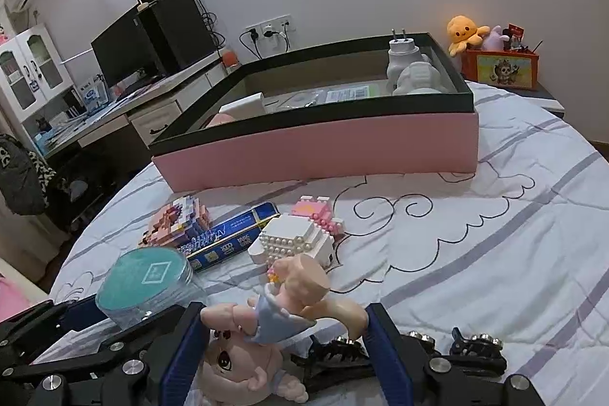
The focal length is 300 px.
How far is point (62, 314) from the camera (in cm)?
14.3
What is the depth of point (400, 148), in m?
0.176
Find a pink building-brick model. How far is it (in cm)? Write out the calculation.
Position in the image: (318, 209)
Opposite edges: (299, 200), (343, 222)
Size in the image = √((343 - 299)² + (222 - 200)²) = 49 px
Real size ≈ 2.9 cm
Distance from the camera = focal length · real size / size in the image = 300 · 2.9 / 49 = 17.8 cm
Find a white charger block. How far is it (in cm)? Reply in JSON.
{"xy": [250, 107], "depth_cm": 28.1}
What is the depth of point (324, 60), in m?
0.341
